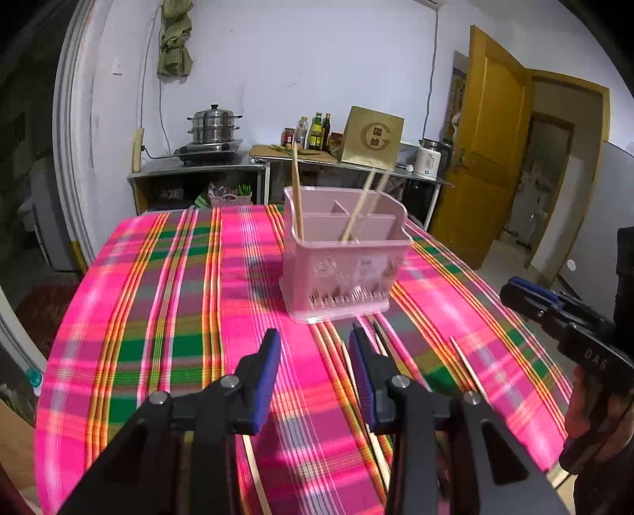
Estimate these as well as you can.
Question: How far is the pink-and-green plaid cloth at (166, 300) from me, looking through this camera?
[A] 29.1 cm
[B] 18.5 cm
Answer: A

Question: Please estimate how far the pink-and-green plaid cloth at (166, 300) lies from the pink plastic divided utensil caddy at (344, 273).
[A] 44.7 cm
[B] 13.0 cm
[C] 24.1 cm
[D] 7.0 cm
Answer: C

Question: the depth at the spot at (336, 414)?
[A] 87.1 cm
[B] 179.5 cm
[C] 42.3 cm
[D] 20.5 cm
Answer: D

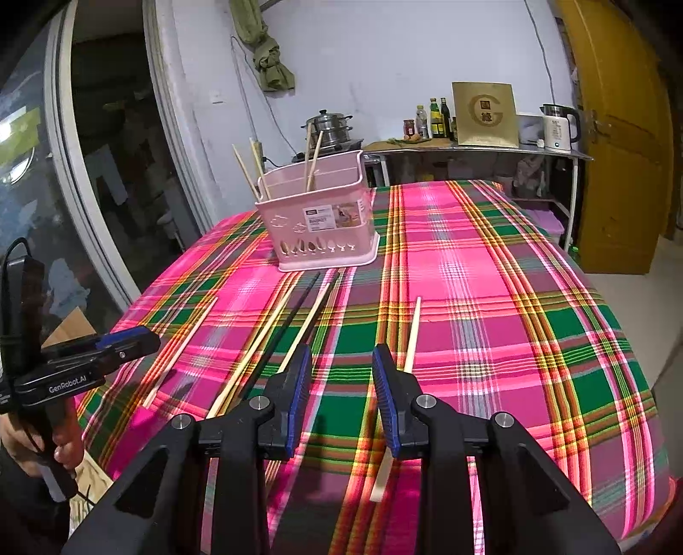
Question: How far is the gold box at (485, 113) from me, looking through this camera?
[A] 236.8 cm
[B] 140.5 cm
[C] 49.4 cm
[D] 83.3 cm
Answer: D

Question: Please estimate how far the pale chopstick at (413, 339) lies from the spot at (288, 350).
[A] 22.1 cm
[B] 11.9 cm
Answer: B

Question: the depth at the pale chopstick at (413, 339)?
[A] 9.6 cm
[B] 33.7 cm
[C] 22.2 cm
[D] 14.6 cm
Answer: C

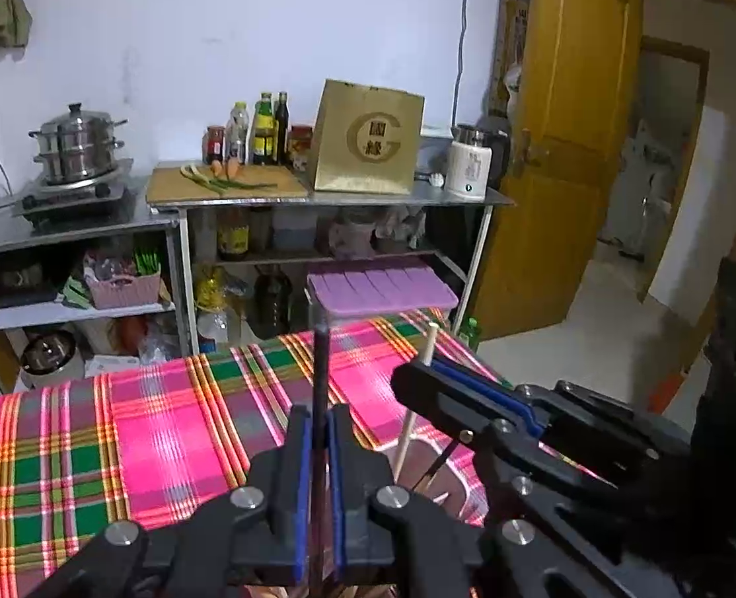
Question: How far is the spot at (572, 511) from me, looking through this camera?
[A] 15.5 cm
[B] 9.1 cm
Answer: B

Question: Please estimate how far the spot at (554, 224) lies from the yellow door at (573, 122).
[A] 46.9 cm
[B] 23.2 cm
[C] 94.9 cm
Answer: A

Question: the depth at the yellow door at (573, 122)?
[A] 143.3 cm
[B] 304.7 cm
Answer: A

